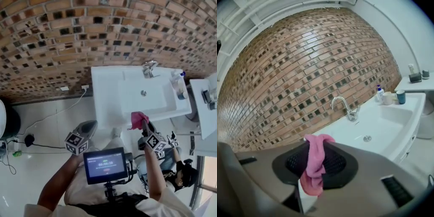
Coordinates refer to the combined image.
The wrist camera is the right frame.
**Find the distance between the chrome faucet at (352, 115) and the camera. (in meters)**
Maybe 0.532 meters.

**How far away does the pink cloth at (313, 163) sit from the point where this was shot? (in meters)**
Looks like 0.086 meters.

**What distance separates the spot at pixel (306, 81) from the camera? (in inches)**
It's 20.6 inches away.

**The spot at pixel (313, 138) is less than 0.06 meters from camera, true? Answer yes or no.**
no

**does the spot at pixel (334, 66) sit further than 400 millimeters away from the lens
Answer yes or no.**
yes

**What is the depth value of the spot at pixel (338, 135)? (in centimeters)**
Approximately 52.1 centimeters.

